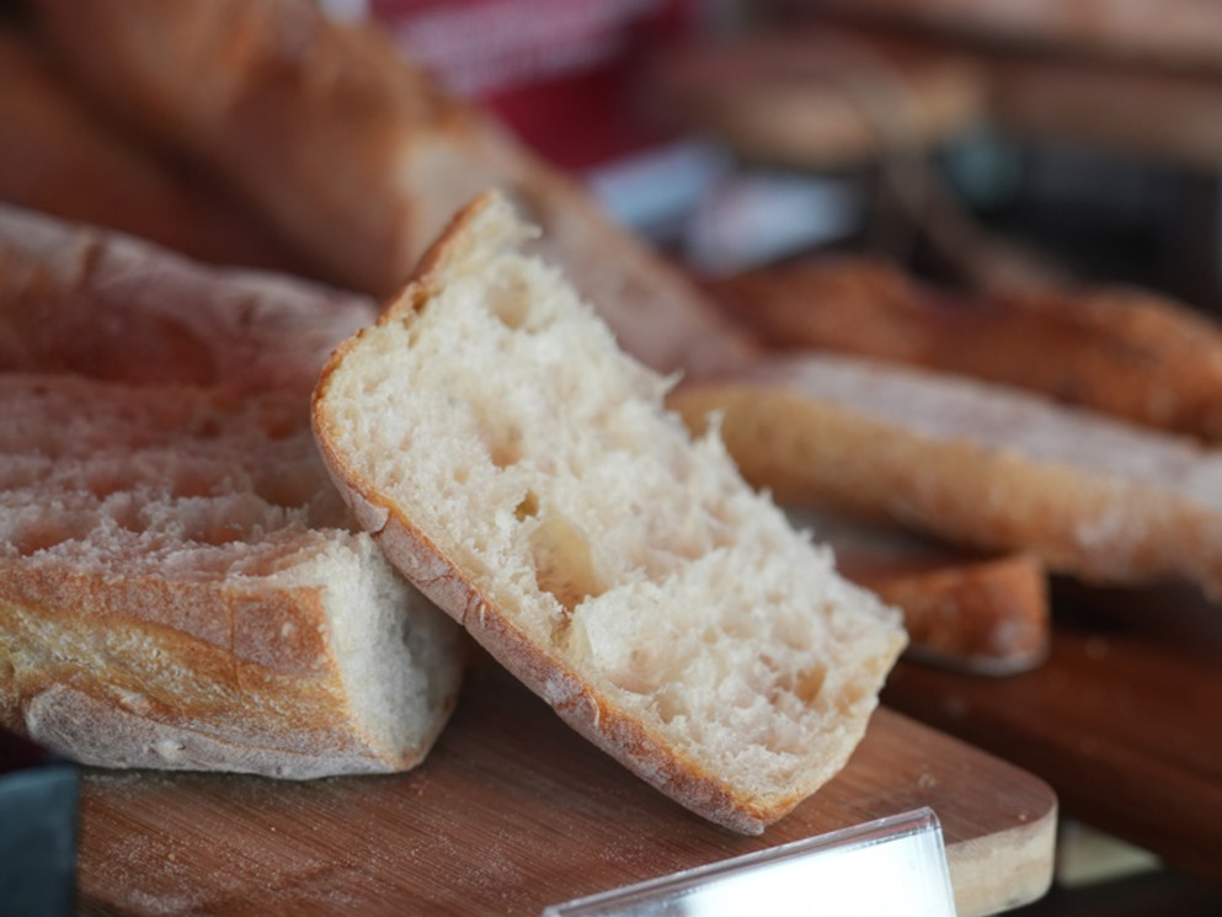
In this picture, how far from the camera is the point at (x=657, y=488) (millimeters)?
519 mm
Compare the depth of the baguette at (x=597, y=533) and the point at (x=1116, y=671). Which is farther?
the point at (x=1116, y=671)
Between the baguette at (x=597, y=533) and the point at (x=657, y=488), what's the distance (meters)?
0.029 m
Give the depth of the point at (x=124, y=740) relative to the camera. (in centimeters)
49.2 cm
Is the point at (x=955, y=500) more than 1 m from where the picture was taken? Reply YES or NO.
NO
